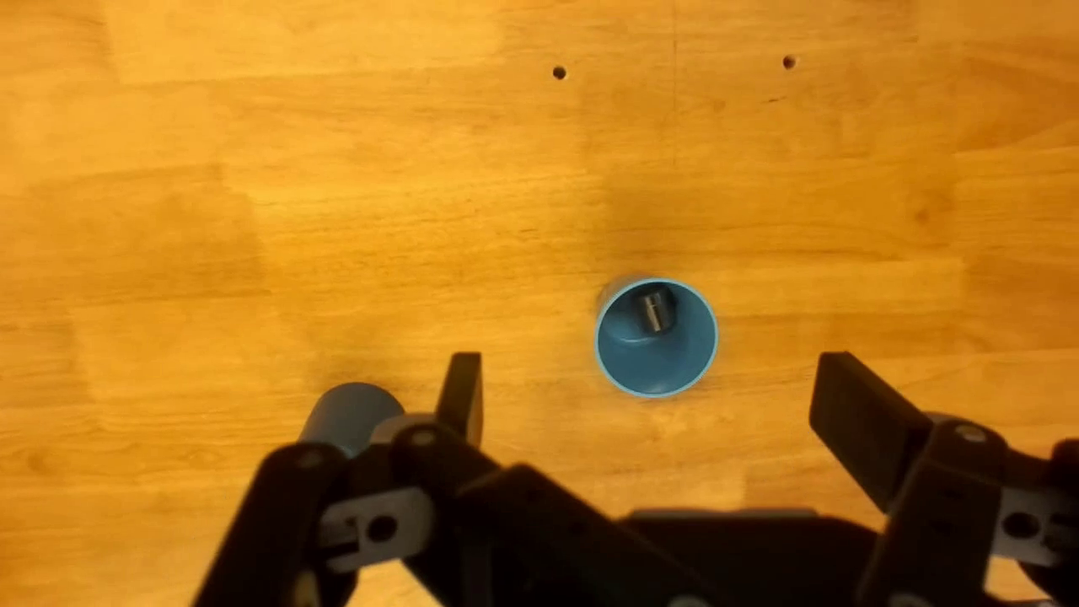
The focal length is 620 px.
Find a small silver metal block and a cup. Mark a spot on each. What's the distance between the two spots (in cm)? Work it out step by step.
Small silver metal block: at (657, 309), depth ≈ 44.9 cm
Cup: at (654, 367), depth ≈ 43.2 cm
Difference in the image plane ≈ 4.0 cm
Depth difference = 44.9 - 43.2 = 1.7 cm
Distance = √(difference in the image plane² + depth difference²) = √(4.0² + 1.7²) = 4.3 cm
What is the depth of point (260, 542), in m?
0.086
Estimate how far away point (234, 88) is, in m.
0.428
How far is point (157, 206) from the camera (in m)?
0.446
